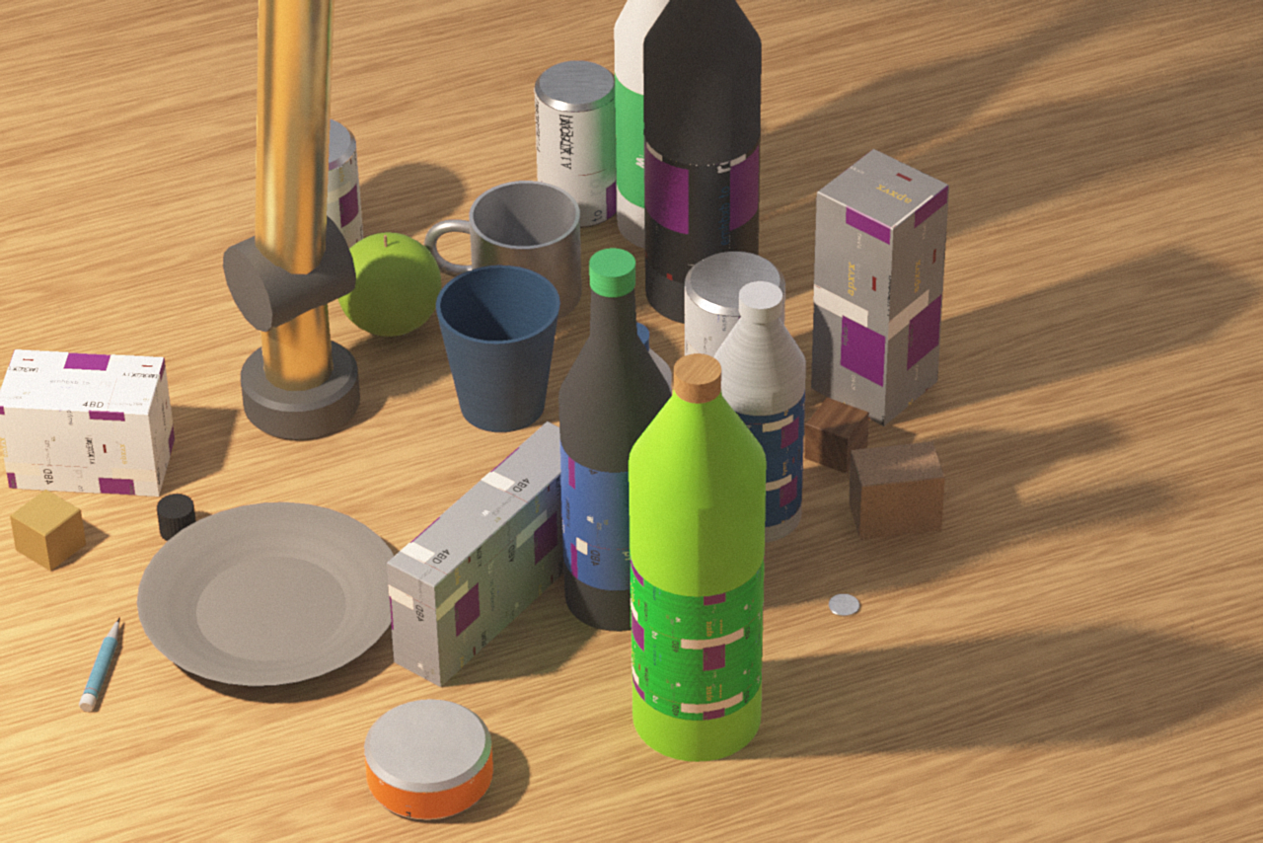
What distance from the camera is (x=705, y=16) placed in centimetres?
261.0

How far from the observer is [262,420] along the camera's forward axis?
2.672m

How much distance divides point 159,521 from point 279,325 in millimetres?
167

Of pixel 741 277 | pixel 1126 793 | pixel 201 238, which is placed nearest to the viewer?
pixel 1126 793

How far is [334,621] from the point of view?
252.7 centimetres

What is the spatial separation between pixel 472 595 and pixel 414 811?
0.549 ft

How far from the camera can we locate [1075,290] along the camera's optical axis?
2.801 meters

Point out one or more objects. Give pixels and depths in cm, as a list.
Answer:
- cube [47, 529]: 255.5 cm
- can [578, 136]: 280.2 cm

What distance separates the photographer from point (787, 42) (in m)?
3.056

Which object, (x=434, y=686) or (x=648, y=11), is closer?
(x=434, y=686)

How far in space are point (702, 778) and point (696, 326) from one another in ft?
1.255

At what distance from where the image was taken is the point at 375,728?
2.406 metres

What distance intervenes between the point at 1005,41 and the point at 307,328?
2.436ft

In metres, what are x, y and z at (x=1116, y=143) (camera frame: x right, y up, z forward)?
(0.397, 0.228, 2.944)

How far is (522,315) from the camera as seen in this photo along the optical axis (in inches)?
105.97

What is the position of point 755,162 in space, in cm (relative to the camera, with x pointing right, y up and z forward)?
(9.3, 19.5, 270.1)

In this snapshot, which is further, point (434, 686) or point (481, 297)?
point (481, 297)

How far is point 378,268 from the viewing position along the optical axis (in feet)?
8.923
